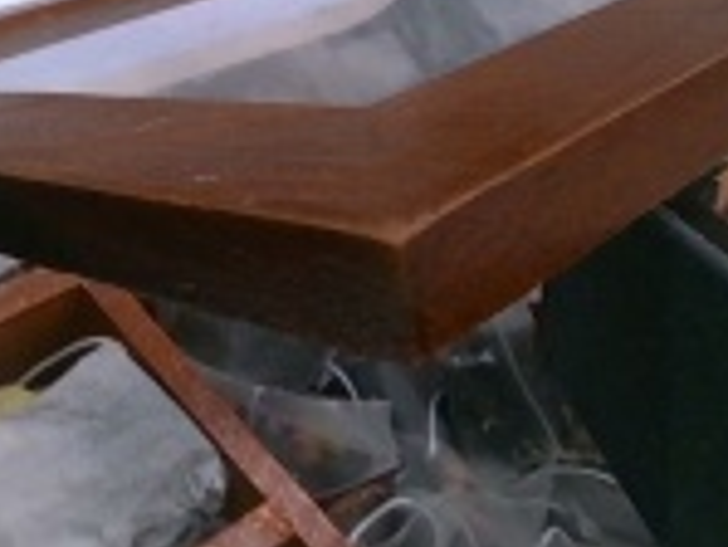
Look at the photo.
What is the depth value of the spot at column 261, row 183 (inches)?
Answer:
Somewhere near 3.0 inches.
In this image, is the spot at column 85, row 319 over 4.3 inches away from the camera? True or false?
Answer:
True.
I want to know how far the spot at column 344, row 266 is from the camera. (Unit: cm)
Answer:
Approximately 6.8 centimeters.
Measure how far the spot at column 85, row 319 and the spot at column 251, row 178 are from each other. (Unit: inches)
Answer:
Close to 5.5 inches.
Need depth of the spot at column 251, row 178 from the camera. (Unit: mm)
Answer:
76 millimeters.
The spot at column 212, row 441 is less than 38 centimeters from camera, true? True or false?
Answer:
True.
